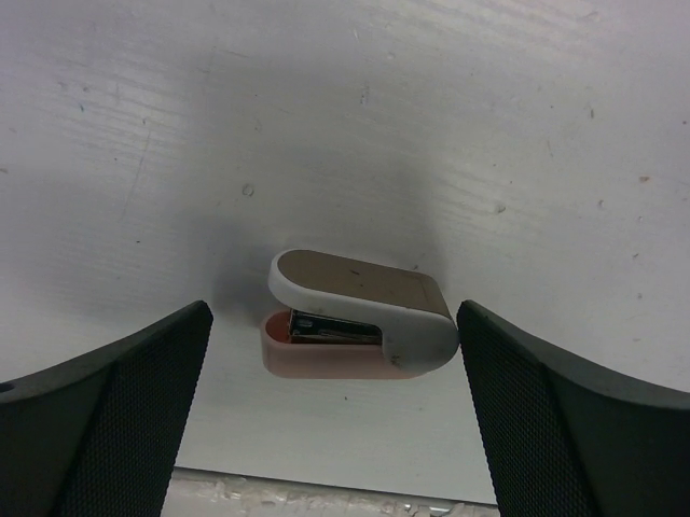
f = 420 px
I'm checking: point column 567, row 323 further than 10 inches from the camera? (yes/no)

no

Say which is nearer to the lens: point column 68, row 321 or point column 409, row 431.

point column 68, row 321

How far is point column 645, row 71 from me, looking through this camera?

roughly 5.0 inches

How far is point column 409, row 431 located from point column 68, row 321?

roughly 6.0 inches

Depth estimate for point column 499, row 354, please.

roughly 4.2 inches

